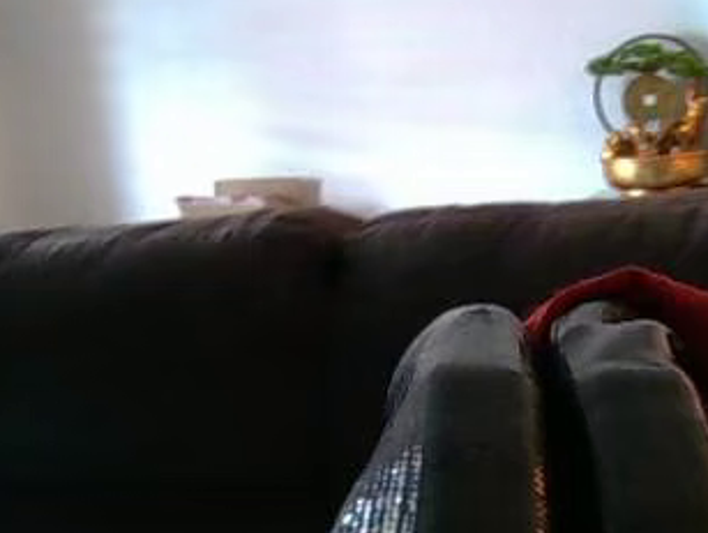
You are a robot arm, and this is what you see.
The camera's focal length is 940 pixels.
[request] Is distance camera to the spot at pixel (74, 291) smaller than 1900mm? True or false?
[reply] True.
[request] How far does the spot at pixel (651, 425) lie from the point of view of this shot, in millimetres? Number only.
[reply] 64
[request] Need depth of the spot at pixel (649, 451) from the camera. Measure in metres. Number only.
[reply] 0.062
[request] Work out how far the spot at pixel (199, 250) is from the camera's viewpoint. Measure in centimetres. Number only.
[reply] 77.7
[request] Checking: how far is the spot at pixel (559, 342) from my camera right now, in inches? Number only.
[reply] 3.3
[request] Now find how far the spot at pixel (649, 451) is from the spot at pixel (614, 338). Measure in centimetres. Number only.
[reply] 2.1
